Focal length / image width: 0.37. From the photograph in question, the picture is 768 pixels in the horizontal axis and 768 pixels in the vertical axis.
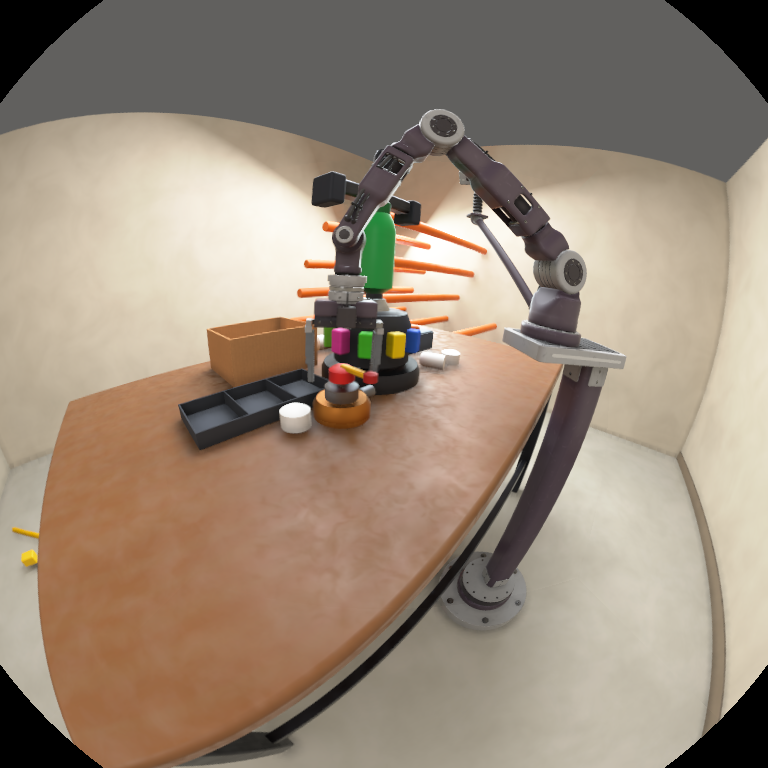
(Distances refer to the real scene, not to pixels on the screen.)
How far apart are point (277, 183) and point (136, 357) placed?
76.91 inches

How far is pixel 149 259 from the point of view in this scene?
1.503 meters

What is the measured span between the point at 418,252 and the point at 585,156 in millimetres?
2047

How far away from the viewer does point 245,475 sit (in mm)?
388

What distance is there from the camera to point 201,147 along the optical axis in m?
1.411

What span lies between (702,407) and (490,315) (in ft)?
7.400

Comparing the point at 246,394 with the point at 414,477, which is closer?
the point at 414,477

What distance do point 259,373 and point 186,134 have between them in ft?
7.780

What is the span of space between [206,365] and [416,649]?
3.918 ft

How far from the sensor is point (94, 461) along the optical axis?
32.4cm

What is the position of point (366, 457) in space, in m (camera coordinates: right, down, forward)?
(-0.029, 0.121, 0.462)

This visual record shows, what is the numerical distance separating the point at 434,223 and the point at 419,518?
302.2 centimetres

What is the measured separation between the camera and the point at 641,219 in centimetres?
138.5

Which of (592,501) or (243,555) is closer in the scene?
(243,555)

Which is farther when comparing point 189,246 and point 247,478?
point 189,246

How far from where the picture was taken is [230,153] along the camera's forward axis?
1.622 m

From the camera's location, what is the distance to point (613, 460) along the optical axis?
1.667 metres

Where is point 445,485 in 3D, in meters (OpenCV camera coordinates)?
(0.092, 0.152, 0.405)

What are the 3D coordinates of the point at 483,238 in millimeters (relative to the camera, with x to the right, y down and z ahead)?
(955, -1397, 2396)

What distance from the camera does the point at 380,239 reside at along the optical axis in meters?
0.643

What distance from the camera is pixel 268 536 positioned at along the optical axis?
0.291m

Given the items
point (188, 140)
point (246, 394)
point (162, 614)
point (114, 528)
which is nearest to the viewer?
point (162, 614)

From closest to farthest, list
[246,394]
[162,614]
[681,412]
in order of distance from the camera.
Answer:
[162,614]
[246,394]
[681,412]
